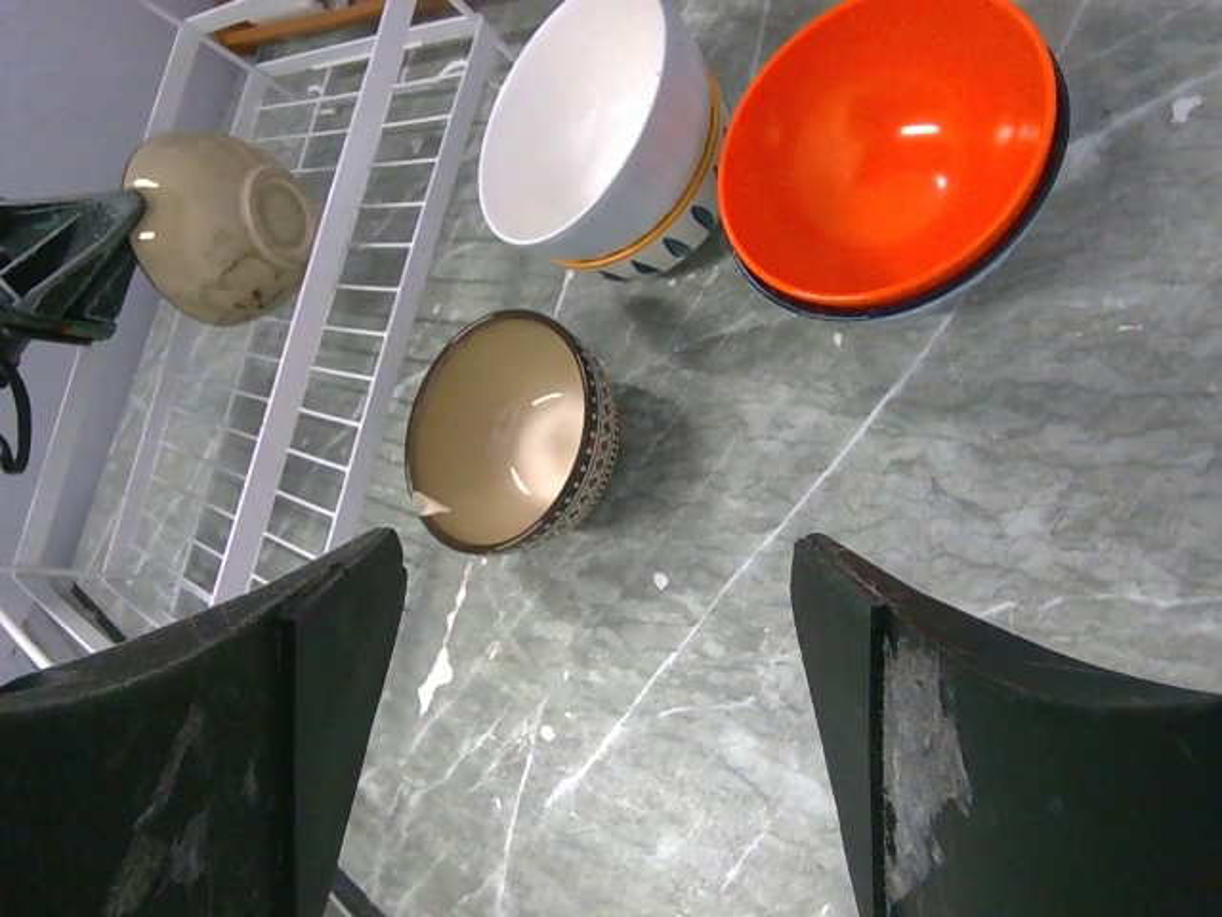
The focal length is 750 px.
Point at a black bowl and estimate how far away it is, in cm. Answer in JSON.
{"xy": [995, 256], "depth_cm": 23.2}
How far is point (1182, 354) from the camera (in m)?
0.248
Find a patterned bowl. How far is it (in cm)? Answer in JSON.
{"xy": [694, 218], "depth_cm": 32.3}
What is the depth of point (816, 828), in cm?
28.2
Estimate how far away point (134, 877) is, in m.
0.068
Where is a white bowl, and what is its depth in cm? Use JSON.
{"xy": [596, 134], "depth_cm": 31.7}
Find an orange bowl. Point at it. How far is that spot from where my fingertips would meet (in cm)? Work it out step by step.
Where the fingertips would meet: pixel (609, 538), depth ≈ 14.9 cm
Orange bowl: pixel (888, 144), depth ≈ 27.6 cm
Ahead = object depth - fingertip depth = 27.6 - 14.9 = 12.7 cm
Right of the fingertips ≈ 10.1 cm
Down from the fingertips ≈ -13.1 cm
Distance = √(ahead² + right² + down²) = √(12.7² + 10.1² + (-13.1)²) = 20.9 cm
